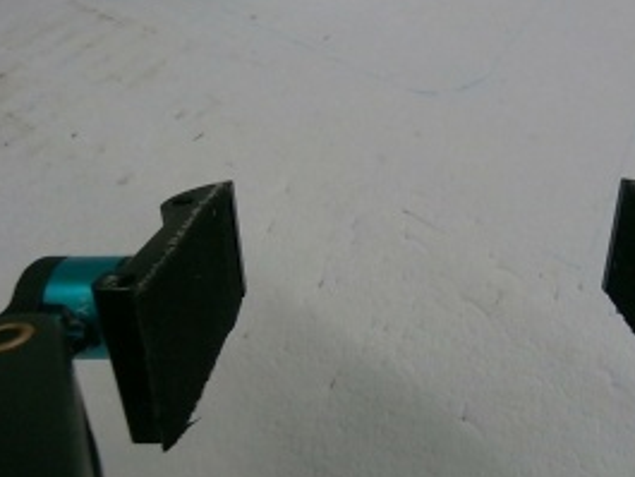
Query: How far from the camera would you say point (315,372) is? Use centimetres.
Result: 14.7
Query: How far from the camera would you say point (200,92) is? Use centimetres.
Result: 22.2
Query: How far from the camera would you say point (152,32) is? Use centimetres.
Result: 24.7
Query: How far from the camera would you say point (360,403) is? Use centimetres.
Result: 14.1
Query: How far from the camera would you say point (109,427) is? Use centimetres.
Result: 13.7
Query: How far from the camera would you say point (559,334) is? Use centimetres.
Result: 15.4
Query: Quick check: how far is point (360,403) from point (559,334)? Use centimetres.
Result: 6.6
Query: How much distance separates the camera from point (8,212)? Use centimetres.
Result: 18.0
